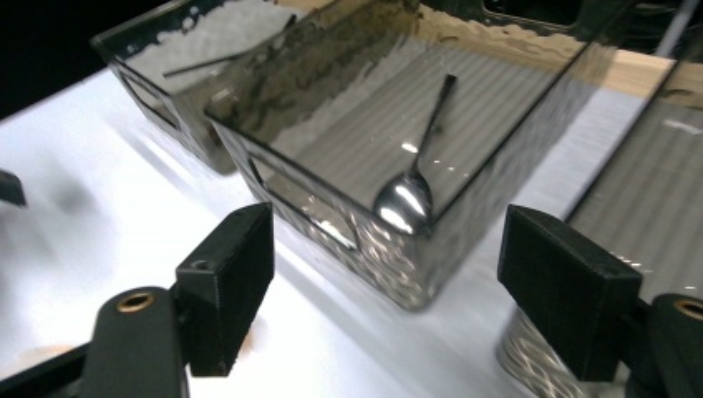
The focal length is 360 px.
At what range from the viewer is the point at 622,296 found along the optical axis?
0.065 meters

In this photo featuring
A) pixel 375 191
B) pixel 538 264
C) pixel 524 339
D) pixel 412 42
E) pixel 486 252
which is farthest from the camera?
pixel 412 42

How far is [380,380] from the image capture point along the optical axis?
0.172 metres

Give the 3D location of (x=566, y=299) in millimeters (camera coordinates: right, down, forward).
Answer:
(45, 21, 75)

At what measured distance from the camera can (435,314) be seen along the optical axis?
0.188 m

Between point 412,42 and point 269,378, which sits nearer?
point 269,378

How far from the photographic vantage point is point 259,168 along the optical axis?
21.4 cm

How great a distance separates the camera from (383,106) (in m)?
0.305

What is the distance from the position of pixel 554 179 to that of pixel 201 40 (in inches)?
13.76

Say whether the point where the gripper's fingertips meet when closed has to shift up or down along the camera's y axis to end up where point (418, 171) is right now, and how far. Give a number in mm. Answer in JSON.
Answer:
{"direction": "up", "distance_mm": 25}

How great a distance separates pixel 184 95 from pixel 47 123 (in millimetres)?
272

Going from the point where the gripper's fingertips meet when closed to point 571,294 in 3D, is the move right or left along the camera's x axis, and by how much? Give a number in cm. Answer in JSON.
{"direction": "right", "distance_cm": 3.6}

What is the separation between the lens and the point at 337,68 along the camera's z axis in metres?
0.277

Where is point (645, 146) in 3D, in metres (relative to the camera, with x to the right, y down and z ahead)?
(0.192, -0.034, 0.233)

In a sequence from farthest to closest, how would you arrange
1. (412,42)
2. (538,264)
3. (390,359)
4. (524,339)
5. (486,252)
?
(412,42) → (486,252) → (390,359) → (524,339) → (538,264)

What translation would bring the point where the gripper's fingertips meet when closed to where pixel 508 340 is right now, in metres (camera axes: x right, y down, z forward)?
(0.054, 0.051, 0.032)

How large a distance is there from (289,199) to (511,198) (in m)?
0.137

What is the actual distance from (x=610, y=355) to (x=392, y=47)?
29.9 centimetres

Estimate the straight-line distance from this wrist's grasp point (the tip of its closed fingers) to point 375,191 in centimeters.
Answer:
13.5

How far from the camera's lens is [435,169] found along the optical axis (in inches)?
9.92

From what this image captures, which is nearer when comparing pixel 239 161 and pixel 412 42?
pixel 239 161

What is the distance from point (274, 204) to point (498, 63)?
0.772 ft

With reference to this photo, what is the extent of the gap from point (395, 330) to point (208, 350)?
13.4cm

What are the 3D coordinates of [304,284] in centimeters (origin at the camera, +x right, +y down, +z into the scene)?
(-2.8, 5.0, 21.2)

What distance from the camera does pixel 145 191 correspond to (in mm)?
290

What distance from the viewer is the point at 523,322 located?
0.402 ft
